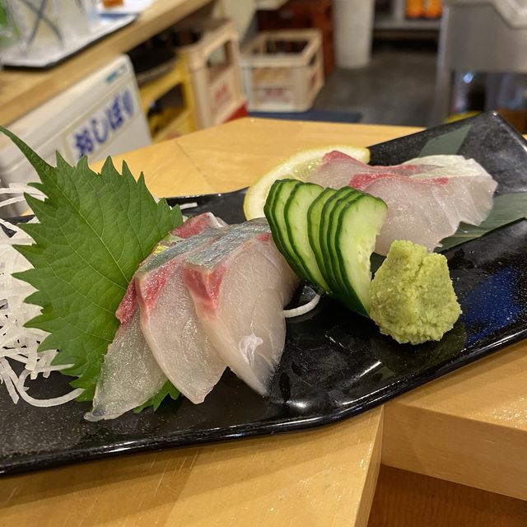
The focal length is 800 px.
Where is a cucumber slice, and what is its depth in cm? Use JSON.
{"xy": [357, 247], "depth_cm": 25.4}
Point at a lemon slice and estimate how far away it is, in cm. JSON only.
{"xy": [293, 173], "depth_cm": 32.0}
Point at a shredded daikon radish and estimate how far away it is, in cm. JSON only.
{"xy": [302, 308], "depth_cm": 26.8}
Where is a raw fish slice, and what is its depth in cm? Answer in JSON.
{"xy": [132, 347], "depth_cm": 25.2}
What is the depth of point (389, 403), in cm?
24.2
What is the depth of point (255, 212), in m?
0.305
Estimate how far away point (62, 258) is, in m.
0.252
